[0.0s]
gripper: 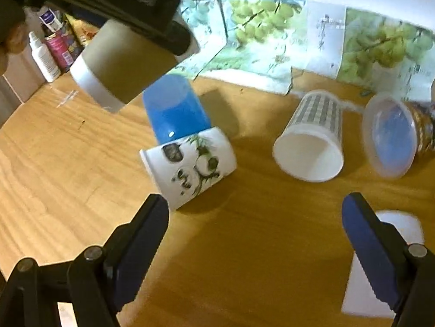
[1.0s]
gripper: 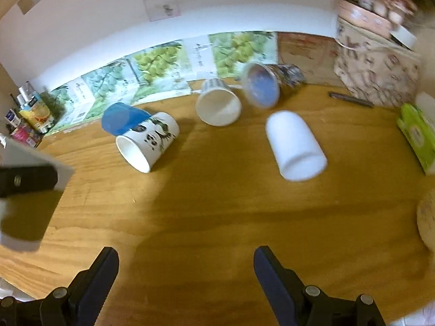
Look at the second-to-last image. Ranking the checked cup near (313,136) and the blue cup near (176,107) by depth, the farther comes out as the blue cup.
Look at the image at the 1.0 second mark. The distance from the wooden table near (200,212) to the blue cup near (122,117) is 227 mm.
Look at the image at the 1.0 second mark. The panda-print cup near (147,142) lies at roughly 285 mm from the camera.
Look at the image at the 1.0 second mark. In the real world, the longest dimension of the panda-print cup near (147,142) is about 101 mm.
